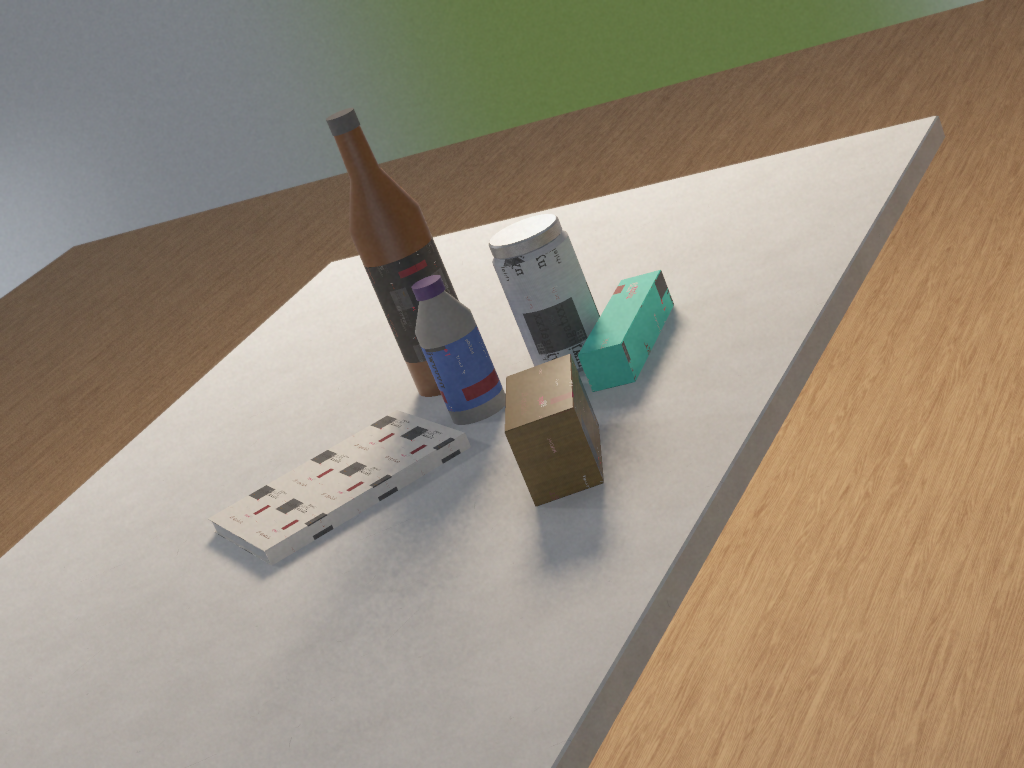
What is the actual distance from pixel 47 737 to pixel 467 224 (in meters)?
4.431

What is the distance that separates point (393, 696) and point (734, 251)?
0.797 meters

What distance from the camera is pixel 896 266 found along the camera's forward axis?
423.3 centimetres

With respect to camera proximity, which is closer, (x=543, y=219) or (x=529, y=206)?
(x=543, y=219)

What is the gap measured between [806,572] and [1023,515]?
0.356 meters

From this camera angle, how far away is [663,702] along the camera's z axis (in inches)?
115.47

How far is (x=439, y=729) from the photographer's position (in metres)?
1.342

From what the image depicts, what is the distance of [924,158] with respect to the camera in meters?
2.138

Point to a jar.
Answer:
[544,287]

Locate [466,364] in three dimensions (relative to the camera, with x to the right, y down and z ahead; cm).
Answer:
(-4.4, -1.9, 184.6)

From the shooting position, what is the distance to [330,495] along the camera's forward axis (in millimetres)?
1789

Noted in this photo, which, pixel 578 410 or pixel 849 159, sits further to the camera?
pixel 849 159

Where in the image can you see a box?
[626, 331]

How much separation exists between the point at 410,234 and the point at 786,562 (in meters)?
1.454

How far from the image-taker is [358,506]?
176.3 centimetres

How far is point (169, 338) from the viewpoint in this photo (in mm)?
6031

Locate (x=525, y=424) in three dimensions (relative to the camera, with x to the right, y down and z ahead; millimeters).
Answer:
(11, 34, 1601)

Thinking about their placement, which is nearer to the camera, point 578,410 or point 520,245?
point 578,410

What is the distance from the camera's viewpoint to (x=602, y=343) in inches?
71.24
